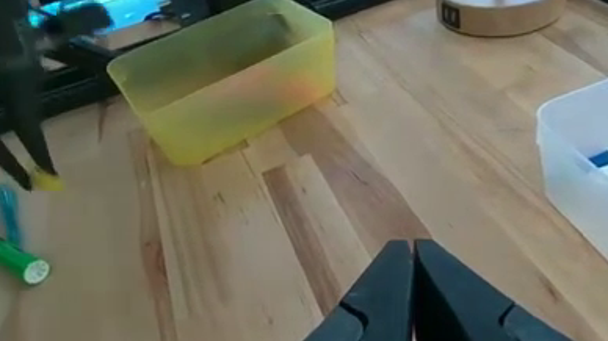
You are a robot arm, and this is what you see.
If this photo were flipped top to bottom, which half would the part of the yellow bin at (198, 63) appear in, left or right?
Answer:
Left
Which half, top or bottom, does the yellow bin at (198, 63) occupy after the frame is given a three-quarter turn clockwise?
Answer:
Bottom
